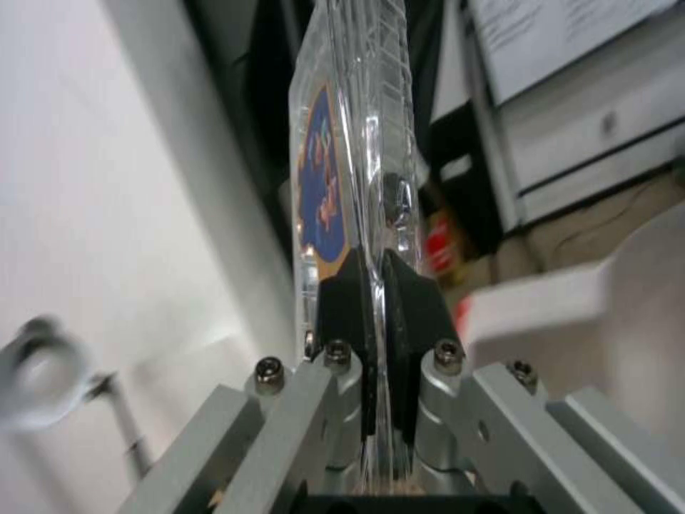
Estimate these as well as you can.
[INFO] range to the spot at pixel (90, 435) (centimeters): 102.1
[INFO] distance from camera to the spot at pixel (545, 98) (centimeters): 215.7
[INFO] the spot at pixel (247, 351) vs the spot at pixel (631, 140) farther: spot at pixel (631, 140)
